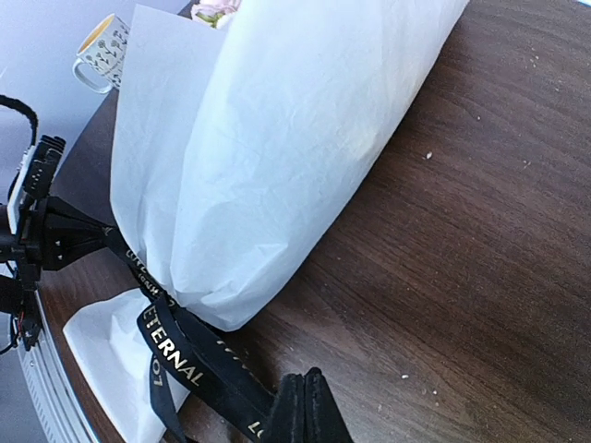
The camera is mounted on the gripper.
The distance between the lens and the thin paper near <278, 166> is 16.8cm.
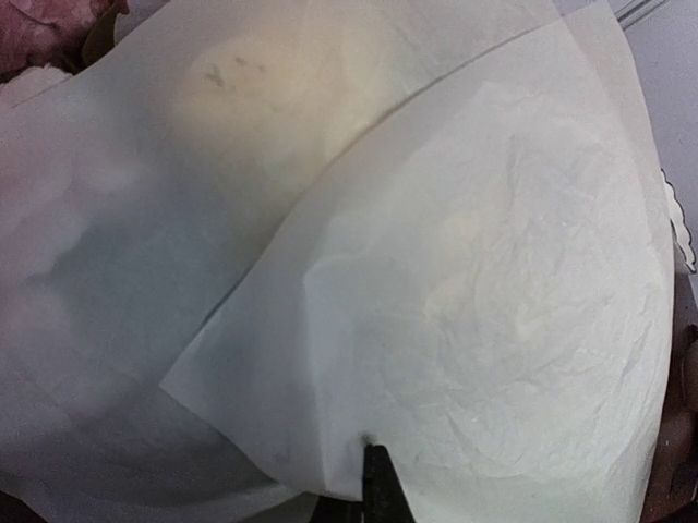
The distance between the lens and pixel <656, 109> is 47.7cm.
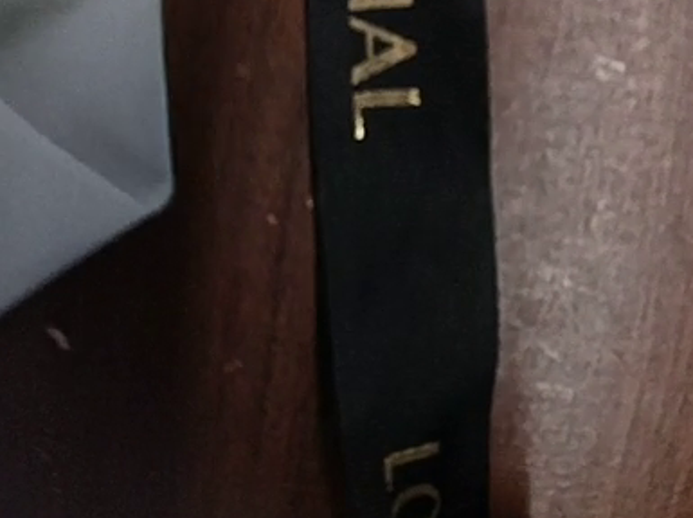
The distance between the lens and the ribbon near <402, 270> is 8.7cm.
